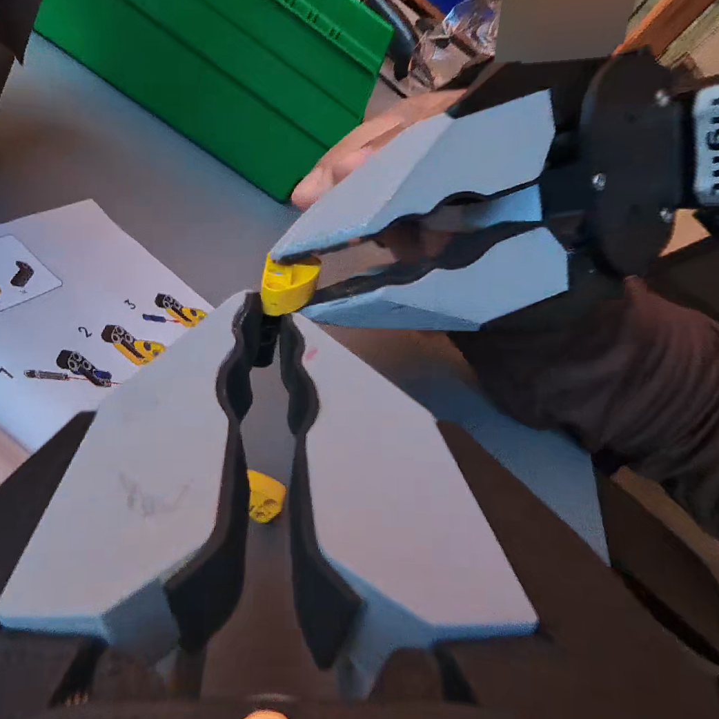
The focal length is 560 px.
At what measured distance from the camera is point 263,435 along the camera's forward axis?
0.228 meters

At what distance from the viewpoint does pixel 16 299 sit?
18.4 cm

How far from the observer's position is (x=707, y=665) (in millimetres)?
466

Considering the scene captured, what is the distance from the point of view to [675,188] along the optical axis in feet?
0.730

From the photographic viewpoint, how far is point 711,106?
0.680ft

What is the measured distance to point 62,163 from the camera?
25.5 cm

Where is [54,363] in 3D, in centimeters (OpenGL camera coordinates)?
(-10.7, -0.1, -17.7)

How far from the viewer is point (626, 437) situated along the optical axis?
0.377 meters

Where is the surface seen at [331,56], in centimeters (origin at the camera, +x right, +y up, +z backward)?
(-2.1, 17.1, -31.4)

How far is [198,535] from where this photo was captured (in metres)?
0.071

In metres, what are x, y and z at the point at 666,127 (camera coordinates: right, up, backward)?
(0.102, 0.081, -0.214)

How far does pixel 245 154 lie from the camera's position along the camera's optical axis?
13.99 inches
